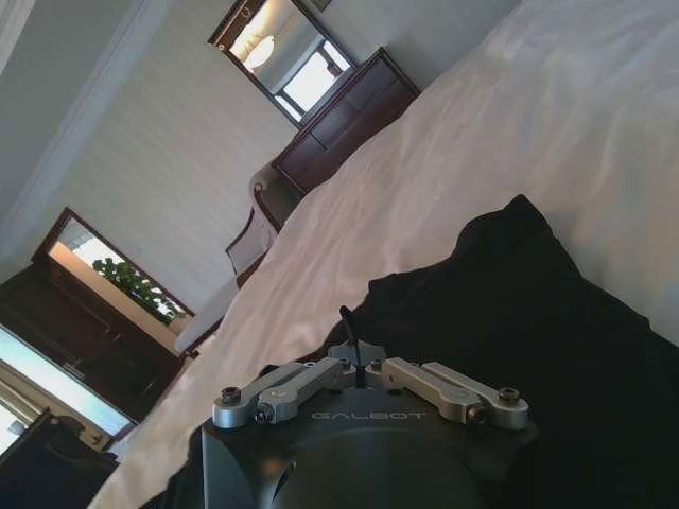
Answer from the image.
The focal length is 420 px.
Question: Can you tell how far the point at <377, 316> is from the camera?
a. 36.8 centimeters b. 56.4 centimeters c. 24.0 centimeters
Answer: a

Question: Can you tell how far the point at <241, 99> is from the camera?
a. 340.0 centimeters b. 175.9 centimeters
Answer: a

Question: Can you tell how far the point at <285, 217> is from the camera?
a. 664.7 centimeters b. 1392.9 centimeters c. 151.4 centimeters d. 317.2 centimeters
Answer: d

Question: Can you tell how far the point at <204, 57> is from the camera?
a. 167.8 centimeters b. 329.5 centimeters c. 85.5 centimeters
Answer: b

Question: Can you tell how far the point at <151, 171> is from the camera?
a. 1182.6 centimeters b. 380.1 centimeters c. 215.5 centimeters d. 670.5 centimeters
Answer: b

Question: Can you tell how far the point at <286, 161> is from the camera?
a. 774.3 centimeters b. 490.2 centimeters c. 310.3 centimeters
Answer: c

